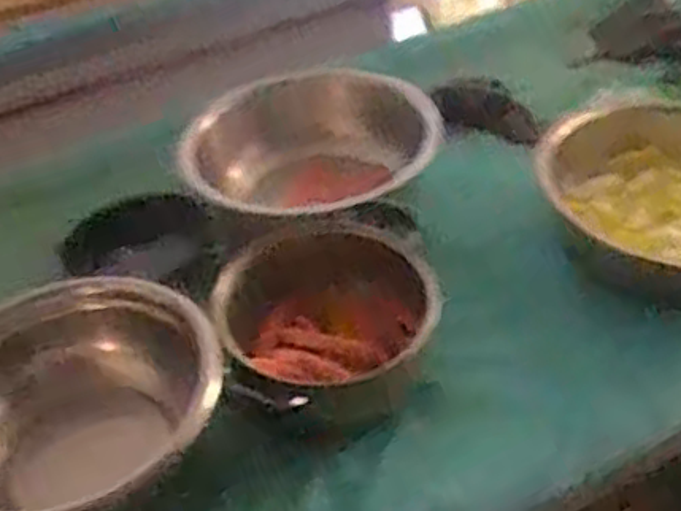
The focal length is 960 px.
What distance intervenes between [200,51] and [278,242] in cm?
128.4

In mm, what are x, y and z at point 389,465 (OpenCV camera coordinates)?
(49, 207, 947)

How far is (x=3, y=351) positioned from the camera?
3.443 feet

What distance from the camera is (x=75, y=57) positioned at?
216.5 cm

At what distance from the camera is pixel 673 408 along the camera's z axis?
3.482ft

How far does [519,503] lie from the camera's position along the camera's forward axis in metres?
0.992

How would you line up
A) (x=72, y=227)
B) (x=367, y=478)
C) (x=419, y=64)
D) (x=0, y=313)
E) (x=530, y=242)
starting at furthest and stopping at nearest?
(x=419, y=64) → (x=72, y=227) → (x=530, y=242) → (x=0, y=313) → (x=367, y=478)

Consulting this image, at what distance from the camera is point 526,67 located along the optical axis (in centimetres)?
161.2

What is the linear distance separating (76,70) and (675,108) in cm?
140.4

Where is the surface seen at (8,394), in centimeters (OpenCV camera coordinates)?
(-36.2, 15.1, 104.9)

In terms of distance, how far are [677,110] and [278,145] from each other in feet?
1.784

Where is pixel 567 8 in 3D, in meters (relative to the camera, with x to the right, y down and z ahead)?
(0.384, -0.418, 1.613)

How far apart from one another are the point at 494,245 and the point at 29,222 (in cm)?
66.8

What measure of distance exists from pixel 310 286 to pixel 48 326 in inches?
11.44

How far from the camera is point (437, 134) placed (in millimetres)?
1226

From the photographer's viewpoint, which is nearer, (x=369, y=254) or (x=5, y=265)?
(x=369, y=254)

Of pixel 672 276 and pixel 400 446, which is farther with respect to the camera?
pixel 672 276

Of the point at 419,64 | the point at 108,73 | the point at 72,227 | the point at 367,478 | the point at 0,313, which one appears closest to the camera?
the point at 367,478

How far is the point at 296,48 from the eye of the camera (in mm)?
2317

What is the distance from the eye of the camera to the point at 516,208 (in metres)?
1.205

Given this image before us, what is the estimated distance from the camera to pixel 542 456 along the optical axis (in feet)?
3.298

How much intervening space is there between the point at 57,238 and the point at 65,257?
0.098 feet

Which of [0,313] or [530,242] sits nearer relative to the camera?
[0,313]
